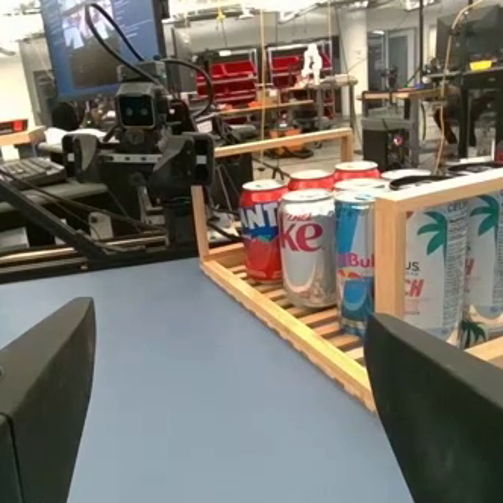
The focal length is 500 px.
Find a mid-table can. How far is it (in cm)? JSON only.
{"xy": [353, 202], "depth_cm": 42.9}
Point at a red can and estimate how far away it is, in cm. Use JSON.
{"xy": [309, 179], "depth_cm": 55.7}
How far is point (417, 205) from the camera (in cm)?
30.6
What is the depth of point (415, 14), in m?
4.998
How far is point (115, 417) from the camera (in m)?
0.401
